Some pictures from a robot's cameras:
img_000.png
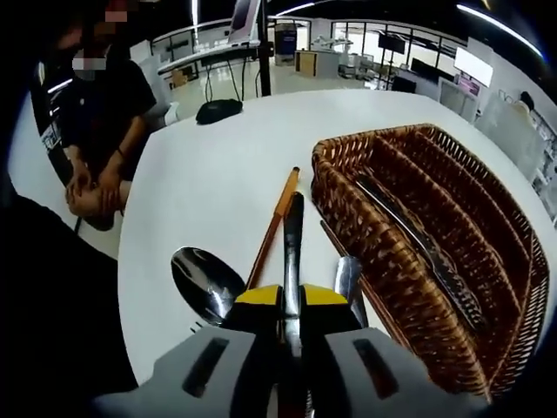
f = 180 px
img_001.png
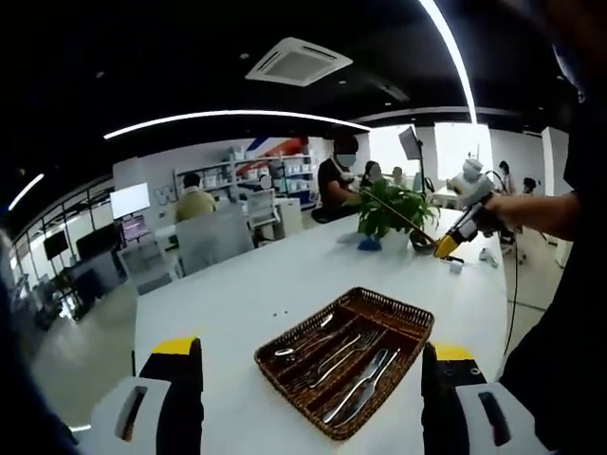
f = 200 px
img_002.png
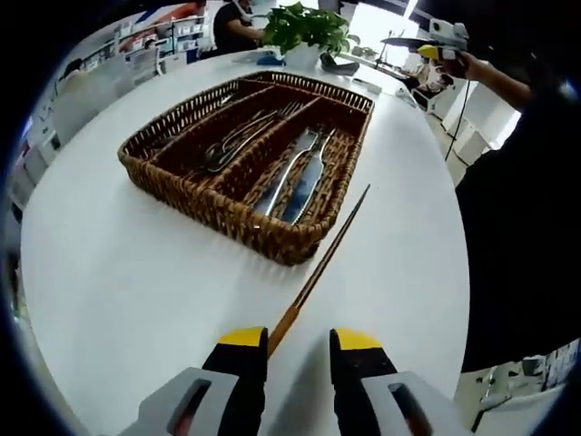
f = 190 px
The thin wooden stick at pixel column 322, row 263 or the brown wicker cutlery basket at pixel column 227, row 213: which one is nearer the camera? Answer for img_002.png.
brown wicker cutlery basket
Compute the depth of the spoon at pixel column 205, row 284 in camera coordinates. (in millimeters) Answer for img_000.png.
104
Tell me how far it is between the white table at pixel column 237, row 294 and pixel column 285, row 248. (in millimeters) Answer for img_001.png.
444
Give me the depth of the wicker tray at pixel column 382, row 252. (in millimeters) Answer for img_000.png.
99
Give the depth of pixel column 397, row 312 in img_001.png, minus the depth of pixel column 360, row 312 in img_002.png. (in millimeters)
327
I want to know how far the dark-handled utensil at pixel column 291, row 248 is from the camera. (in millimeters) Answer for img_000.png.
140
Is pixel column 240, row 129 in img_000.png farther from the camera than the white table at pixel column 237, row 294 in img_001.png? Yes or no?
No.
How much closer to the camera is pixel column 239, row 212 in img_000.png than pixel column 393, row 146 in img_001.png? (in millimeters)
4368
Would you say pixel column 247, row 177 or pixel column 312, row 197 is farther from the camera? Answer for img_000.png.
pixel column 247, row 177
